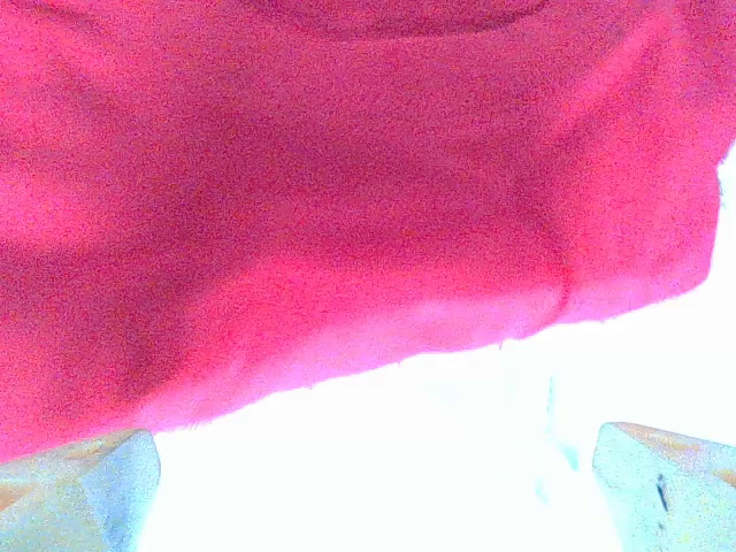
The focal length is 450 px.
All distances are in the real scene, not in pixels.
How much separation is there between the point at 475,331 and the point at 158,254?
0.371 feet

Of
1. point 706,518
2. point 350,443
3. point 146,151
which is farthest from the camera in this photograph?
point 350,443

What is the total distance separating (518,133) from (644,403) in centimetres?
12.4

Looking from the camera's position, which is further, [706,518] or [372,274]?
[372,274]

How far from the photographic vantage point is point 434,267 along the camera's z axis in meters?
0.161

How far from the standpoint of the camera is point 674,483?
7.1 centimetres

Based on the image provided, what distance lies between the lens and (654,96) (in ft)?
0.578

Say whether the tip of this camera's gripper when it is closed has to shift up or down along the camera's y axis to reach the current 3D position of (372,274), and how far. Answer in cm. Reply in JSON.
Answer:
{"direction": "up", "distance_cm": 3.6}

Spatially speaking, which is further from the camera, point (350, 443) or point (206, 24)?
point (350, 443)

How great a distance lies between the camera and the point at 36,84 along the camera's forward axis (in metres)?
0.132

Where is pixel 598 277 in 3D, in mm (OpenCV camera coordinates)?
(89, 1, 175)

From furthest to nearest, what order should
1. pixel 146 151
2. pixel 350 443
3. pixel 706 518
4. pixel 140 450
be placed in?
1. pixel 350 443
2. pixel 146 151
3. pixel 140 450
4. pixel 706 518

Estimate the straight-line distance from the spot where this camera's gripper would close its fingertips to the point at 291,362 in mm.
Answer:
68

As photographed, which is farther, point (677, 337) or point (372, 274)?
point (677, 337)

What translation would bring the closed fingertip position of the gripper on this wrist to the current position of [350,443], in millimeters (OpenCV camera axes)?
(-9, 25, 68)

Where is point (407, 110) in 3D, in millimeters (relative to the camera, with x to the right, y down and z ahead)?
(13, -57, 156)

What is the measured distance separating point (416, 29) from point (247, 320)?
0.378 feet

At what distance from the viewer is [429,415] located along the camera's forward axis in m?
0.167

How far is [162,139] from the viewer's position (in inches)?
5.54

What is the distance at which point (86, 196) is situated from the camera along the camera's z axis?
0.449ft

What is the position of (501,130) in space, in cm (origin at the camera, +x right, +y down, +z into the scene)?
(4.8, -5.3, 16.4)

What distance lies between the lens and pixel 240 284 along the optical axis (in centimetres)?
14.8

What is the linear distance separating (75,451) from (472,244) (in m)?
0.130

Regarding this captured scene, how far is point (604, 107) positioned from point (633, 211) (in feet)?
0.137

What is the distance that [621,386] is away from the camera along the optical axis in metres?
0.184

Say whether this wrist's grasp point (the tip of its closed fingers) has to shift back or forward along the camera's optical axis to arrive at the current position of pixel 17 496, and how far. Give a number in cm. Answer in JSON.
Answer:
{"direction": "back", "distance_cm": 2.4}
